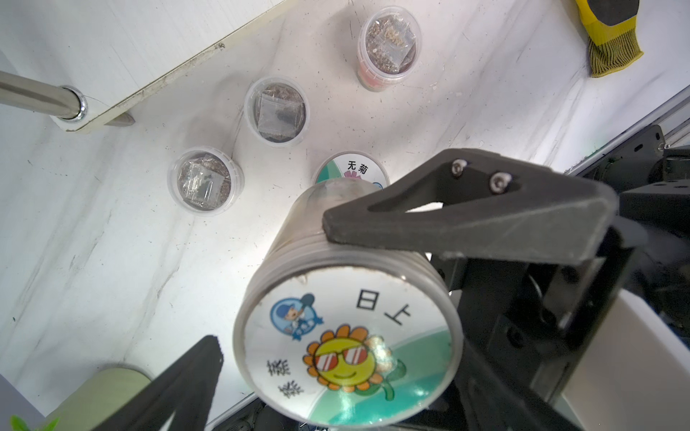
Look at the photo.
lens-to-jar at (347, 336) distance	8.3 cm
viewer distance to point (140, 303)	32.4 cm
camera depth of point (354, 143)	32.8 cm
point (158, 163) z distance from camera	30.3 cm
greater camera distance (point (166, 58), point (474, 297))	point (166, 58)
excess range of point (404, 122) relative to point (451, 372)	24.2 cm
